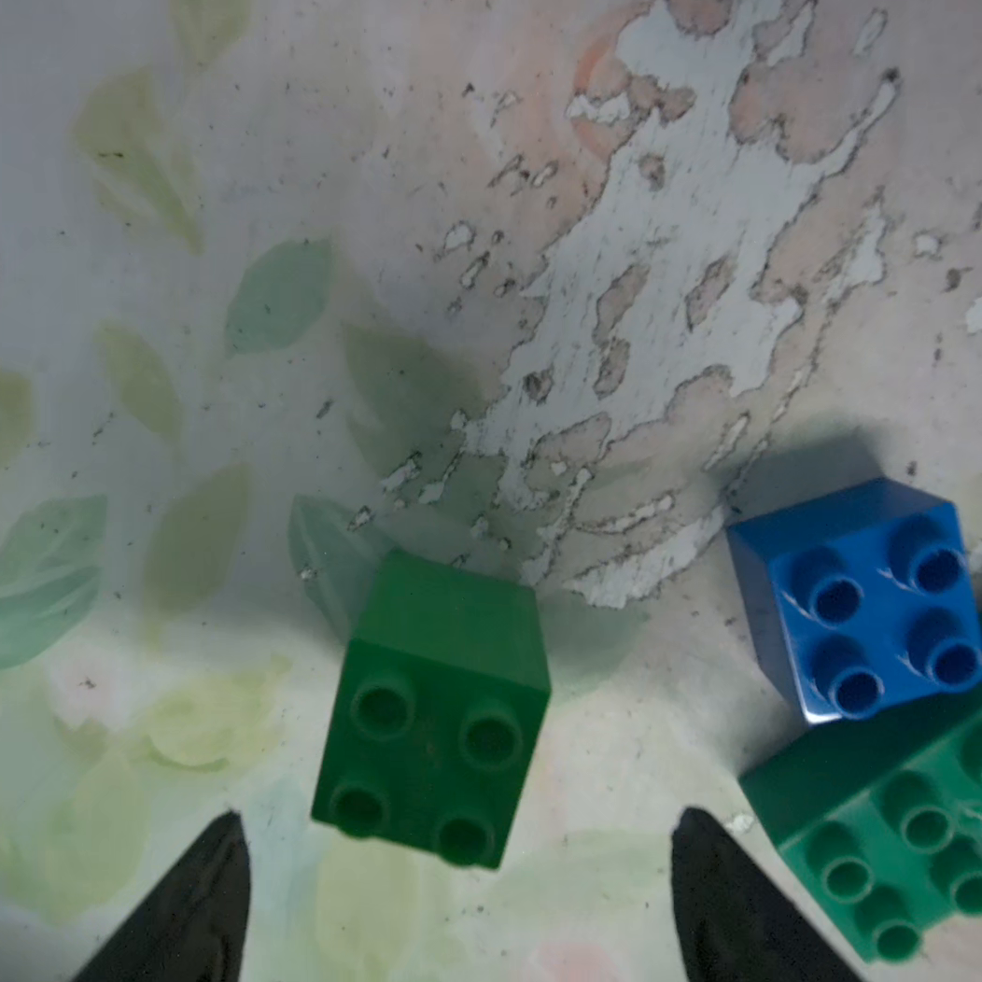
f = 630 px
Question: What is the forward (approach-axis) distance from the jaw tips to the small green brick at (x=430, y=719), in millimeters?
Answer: Approximately 8 mm.

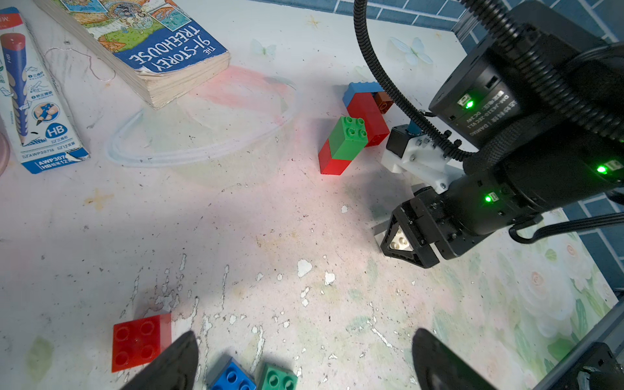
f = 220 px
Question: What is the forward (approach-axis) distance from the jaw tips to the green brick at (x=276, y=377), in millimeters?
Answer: Approximately 54 mm.

